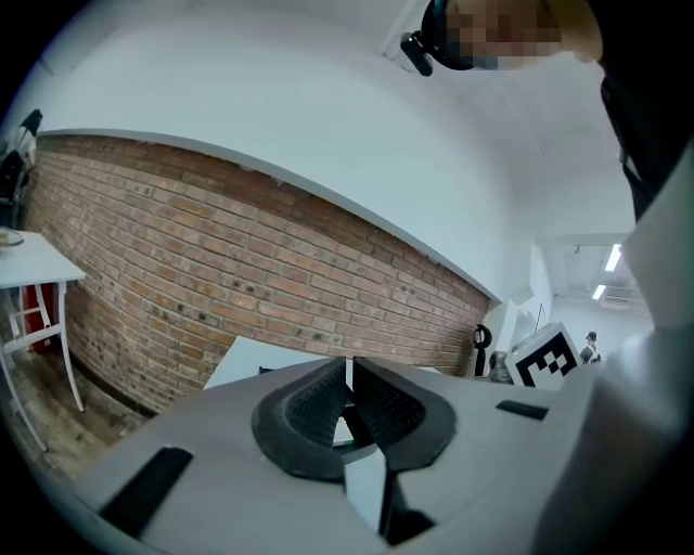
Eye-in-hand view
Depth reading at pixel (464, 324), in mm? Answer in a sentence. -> The distance between the camera and pixel (464, 324) comes out to 1167 mm.
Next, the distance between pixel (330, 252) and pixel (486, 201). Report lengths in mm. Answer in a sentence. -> Between pixel (330, 252) and pixel (486, 201), the distance is 1319 mm.
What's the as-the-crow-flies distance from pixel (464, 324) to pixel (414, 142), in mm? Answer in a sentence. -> Pixel (414, 142) lies at a distance from pixel (464, 324) of about 1364 mm.
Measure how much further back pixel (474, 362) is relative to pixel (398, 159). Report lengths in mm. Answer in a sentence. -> In this image, pixel (474, 362) is behind pixel (398, 159) by roughly 591 mm.
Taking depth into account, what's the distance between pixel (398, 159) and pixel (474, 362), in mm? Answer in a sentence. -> From pixel (398, 159) to pixel (474, 362) it is 1820 mm.
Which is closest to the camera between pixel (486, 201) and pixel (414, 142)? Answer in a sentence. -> Of pixel (486, 201) and pixel (414, 142), the one in front from the camera's view is pixel (414, 142).
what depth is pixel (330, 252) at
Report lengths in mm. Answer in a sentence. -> The camera is separated from pixel (330, 252) by 720 mm.
